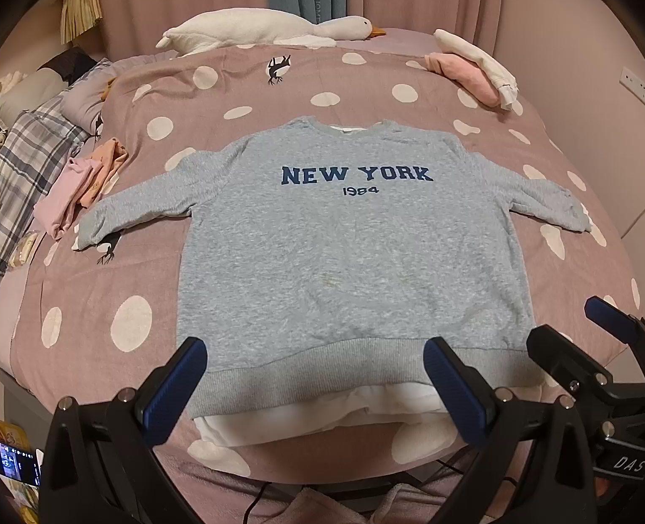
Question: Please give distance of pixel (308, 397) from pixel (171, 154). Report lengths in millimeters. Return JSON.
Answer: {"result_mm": 492}

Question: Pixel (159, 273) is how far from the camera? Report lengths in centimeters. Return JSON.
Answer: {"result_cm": 26.6}

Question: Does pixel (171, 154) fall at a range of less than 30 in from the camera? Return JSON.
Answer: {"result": true}

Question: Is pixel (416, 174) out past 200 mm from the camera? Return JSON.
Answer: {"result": true}

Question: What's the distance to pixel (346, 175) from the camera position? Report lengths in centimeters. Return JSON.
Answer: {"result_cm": 34.7}

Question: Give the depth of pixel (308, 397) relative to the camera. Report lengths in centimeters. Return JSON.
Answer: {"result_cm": 17.9}

